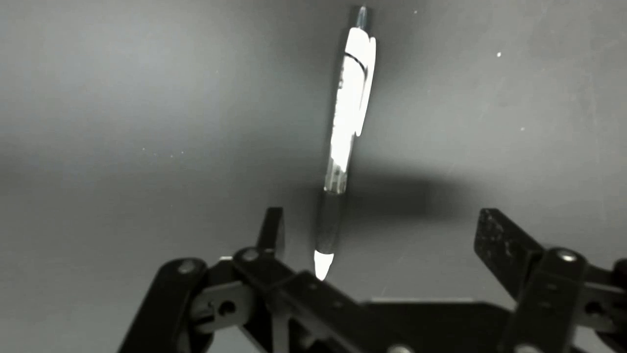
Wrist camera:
Checking: how far is the pen @ (345,107) from my camera right now? Approximately 176 mm.
Checking: how far is pixel (74,142) from my camera right now? Approximately 191 mm.
Checking: how far is pixel (228,222) from my camera right now? Approximately 204 mm.
Checking: how far is pixel (229,211) from my camera right now? Approximately 201 mm.
